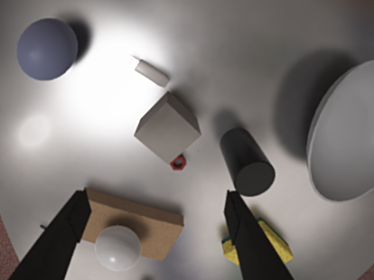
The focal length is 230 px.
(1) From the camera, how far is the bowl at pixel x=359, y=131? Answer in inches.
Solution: The depth is 9.5 in.
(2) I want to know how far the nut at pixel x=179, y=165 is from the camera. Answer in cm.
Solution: Around 24.8 cm.
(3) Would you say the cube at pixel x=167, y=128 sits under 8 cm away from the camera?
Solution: no
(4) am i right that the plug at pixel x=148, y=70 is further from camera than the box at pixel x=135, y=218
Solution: no
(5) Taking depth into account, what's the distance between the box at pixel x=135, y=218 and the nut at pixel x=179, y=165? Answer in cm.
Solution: Around 8.5 cm.
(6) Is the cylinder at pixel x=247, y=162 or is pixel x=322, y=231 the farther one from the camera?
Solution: Farther: pixel x=322, y=231
